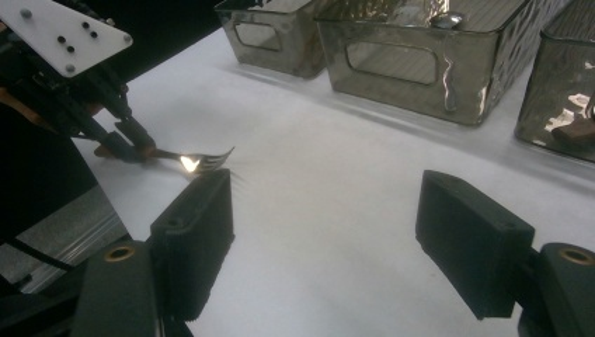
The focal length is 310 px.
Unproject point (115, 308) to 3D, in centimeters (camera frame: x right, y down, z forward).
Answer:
(-2.9, 2.3, 4.9)

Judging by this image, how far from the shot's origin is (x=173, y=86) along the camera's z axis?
439 mm

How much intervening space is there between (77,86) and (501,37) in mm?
325

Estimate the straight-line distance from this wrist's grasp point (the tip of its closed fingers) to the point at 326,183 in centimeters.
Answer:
12.7

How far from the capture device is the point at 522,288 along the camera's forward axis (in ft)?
0.220

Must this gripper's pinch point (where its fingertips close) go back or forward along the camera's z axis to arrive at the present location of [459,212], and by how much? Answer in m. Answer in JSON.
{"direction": "back", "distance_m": 0.032}

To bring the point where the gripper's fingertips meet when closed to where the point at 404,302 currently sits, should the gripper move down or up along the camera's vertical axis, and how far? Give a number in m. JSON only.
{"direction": "down", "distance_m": 0.066}

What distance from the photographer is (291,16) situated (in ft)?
0.983

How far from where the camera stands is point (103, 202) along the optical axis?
4.230 ft

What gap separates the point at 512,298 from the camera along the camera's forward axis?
7.1 centimetres

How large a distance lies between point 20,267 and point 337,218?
1485 millimetres

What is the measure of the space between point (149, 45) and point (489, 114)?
3.671 feet

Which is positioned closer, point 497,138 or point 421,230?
point 421,230

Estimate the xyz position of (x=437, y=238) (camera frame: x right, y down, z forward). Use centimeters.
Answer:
(4.2, 2.1, 9.1)

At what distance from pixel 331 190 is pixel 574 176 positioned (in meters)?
0.152

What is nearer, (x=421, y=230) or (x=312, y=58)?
(x=421, y=230)

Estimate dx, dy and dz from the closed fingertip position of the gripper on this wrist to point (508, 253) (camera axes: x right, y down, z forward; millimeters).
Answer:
(38, 12, -45)

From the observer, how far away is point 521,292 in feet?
0.222

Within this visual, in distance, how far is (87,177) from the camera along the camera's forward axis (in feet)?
4.051

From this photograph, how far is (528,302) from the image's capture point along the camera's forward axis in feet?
0.214

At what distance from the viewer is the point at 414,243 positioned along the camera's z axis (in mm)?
186

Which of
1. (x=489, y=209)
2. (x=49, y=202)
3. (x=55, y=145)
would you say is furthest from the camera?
(x=49, y=202)

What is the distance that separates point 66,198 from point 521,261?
59.85 inches

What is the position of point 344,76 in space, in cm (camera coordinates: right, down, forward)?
(4.6, -8.8, 29.4)

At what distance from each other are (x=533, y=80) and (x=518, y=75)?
0.284 ft

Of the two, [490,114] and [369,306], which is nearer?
[369,306]

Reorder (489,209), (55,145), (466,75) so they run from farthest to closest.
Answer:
(55,145)
(466,75)
(489,209)
